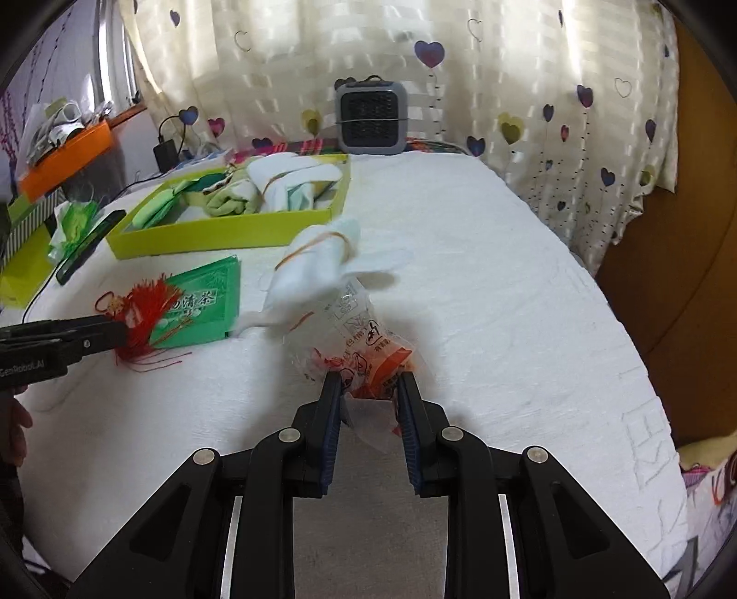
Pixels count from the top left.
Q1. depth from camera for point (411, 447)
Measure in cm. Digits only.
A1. 7.8

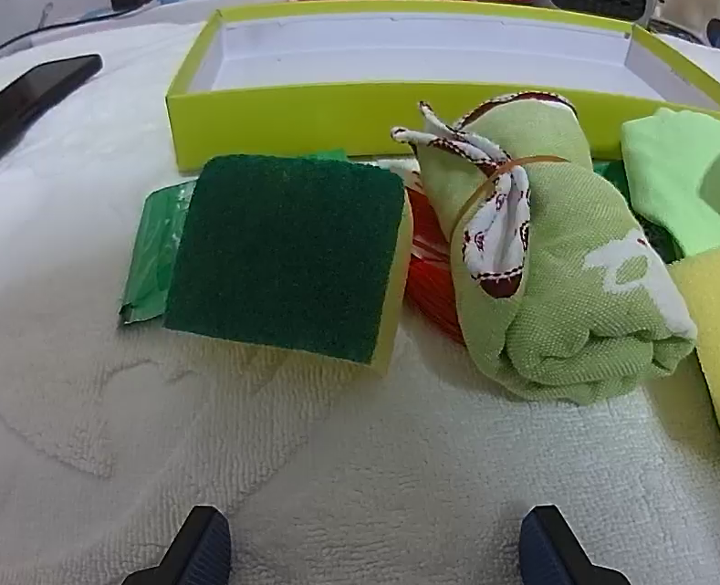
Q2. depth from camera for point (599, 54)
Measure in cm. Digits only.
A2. 34.0

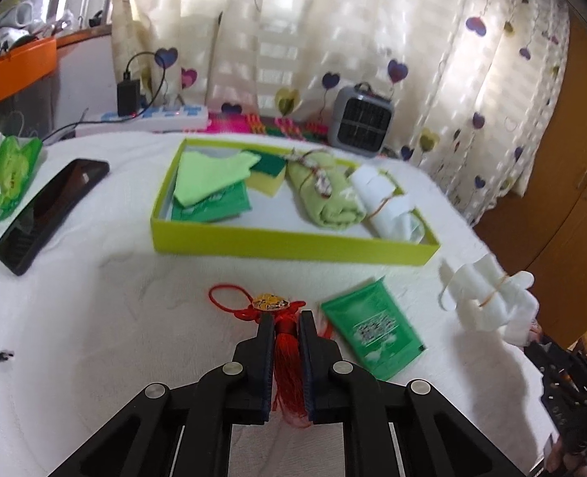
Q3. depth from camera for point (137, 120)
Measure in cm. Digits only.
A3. 33.5

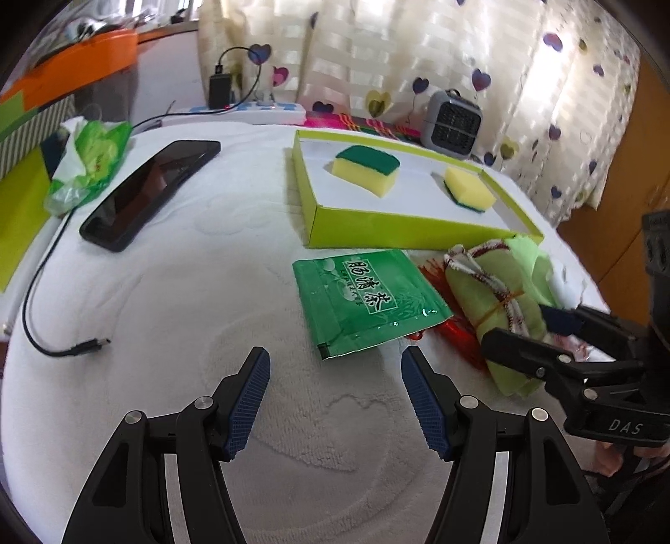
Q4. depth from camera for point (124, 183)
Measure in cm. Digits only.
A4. 17.6

